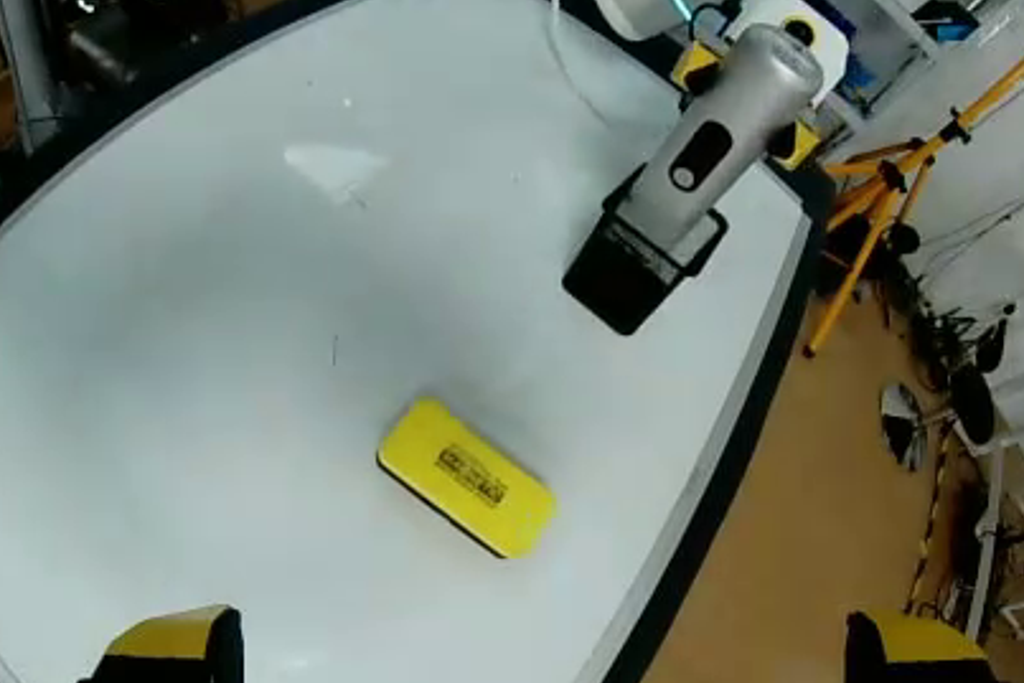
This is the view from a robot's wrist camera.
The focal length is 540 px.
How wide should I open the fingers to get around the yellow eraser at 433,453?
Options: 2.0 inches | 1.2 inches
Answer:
2.0 inches
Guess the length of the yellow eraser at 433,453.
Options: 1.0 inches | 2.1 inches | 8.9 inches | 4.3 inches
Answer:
4.3 inches
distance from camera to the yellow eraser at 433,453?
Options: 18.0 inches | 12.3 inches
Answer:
12.3 inches
